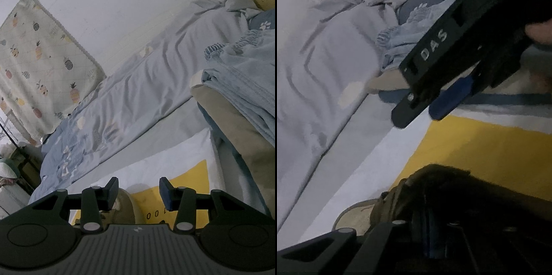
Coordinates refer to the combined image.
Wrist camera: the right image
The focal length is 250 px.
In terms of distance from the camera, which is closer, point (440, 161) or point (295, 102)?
point (440, 161)

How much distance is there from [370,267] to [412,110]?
13.9 cm

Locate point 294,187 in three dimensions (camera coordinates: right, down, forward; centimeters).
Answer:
(-27.4, 11.0, 51.1)

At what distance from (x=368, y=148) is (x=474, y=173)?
249 mm

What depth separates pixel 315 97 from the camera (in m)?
0.72

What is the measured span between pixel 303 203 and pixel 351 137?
6.80 inches

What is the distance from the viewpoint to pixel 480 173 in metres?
0.23

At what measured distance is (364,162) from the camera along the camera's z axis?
0.36 meters

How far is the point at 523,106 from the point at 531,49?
149 mm

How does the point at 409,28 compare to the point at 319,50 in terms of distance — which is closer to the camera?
the point at 409,28

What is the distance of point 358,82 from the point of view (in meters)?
0.71

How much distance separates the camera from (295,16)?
1195 millimetres

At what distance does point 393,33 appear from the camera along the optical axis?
414 millimetres

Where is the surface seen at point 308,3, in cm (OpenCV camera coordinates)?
(-64.7, -81.8, 124.9)

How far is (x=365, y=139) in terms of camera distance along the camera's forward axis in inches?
18.71

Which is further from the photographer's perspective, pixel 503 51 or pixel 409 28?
pixel 409 28

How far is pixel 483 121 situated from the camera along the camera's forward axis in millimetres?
269
